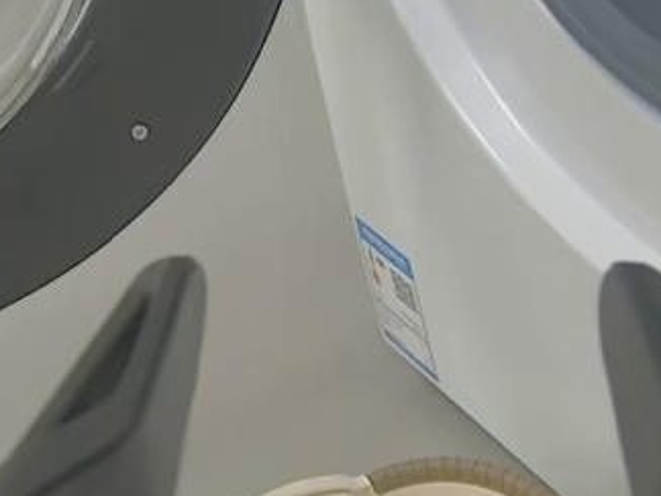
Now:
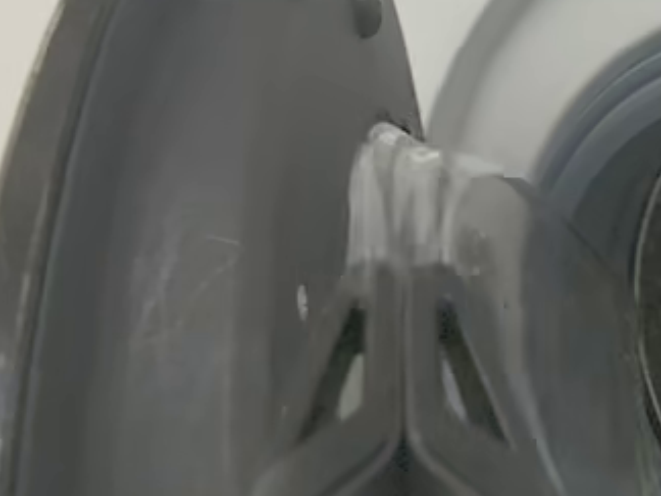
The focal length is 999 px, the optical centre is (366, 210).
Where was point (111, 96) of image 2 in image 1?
out of view
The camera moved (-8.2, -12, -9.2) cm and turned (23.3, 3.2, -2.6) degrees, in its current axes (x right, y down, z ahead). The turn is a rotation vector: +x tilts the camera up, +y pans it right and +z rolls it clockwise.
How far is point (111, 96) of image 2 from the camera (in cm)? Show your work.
Match in image 1: out of view, so can't triangulate
Depth by eye: about 17.6 cm
